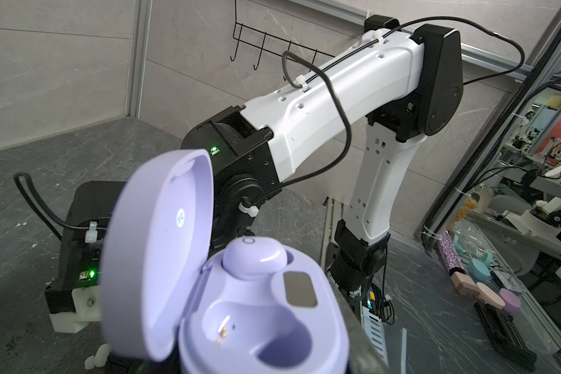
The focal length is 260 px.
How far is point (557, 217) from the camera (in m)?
0.968
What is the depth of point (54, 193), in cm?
49.1
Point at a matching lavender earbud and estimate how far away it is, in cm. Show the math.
Position in the image: (252, 257)
Edge pixels: (222, 258), (287, 258)
Apparent span = 287 - 222 = 65 px
Real span ≈ 2.1 cm
Distance from the camera = focal length · real span / apparent span = 260 · 2.1 / 65 = 8.4 cm
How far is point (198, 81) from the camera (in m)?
0.832
